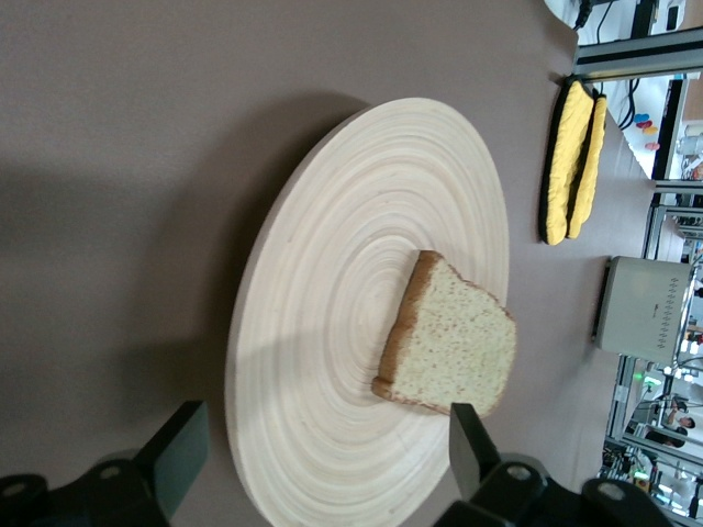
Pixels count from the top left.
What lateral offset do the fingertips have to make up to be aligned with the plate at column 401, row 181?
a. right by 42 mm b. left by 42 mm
a
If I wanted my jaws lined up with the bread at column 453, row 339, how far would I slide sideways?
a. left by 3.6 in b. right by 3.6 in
b
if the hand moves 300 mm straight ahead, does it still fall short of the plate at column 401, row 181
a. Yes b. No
b
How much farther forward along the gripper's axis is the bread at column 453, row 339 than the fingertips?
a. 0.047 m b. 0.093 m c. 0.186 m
c
